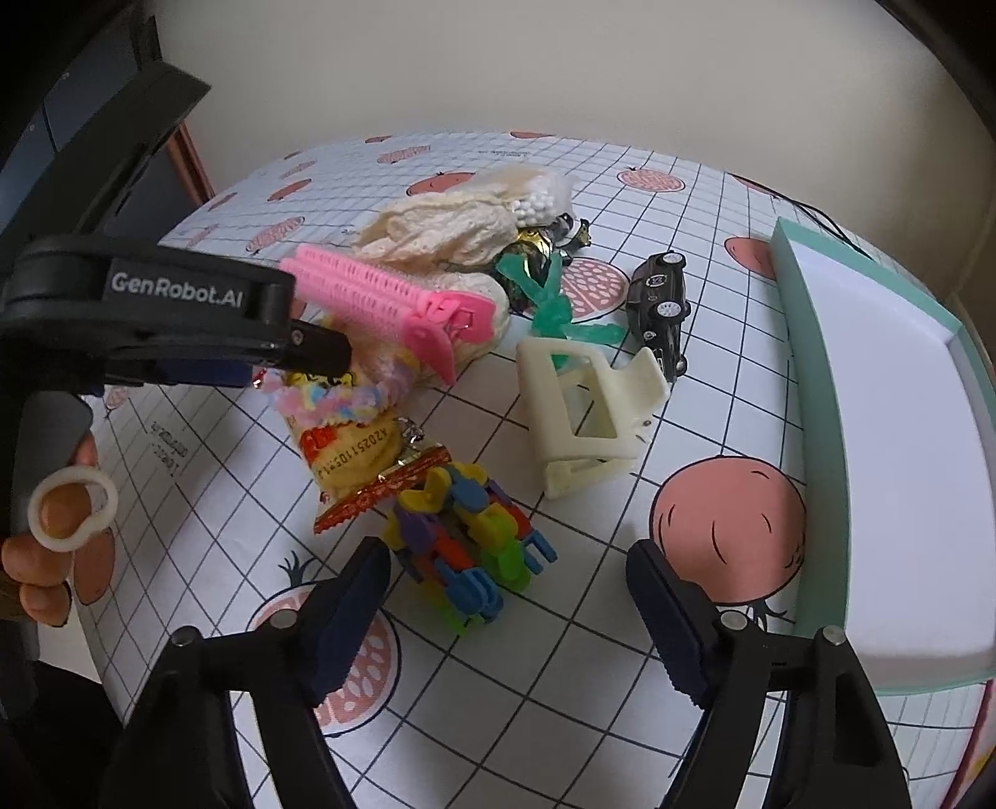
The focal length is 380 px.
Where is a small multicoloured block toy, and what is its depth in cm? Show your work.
Position in the image: (458, 534)
Opposite edges: (418, 488), (502, 586)
Size in the image = √((502 - 418)² + (586 - 488)²) = 129 px
True size ≈ 3.9 cm
Distance = focal length · true size / size in the image = 380 · 3.9 / 129 = 11.5 cm
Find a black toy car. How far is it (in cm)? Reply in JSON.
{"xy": [658, 307], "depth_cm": 13.8}
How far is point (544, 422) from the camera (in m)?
0.117
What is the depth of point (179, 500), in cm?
14.8
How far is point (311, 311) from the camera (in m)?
0.212
